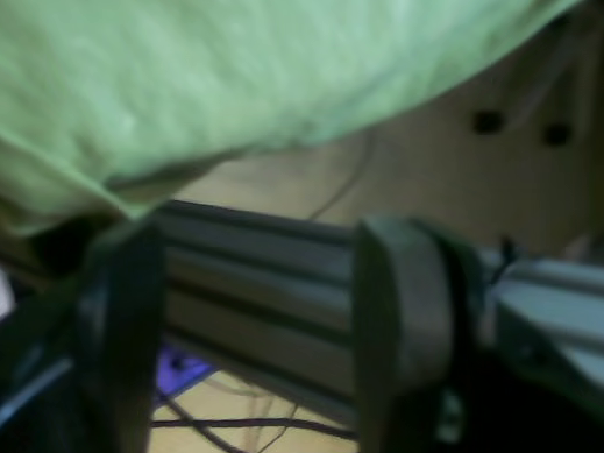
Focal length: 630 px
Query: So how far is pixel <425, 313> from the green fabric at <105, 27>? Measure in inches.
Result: 3.2 in
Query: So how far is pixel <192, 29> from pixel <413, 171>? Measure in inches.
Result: 55.9 in
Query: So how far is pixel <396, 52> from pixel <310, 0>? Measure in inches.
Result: 1.6 in
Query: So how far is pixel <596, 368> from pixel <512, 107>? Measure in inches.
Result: 66.2 in
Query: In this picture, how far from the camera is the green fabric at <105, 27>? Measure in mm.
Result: 124 mm
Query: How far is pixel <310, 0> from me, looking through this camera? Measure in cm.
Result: 15.9 cm
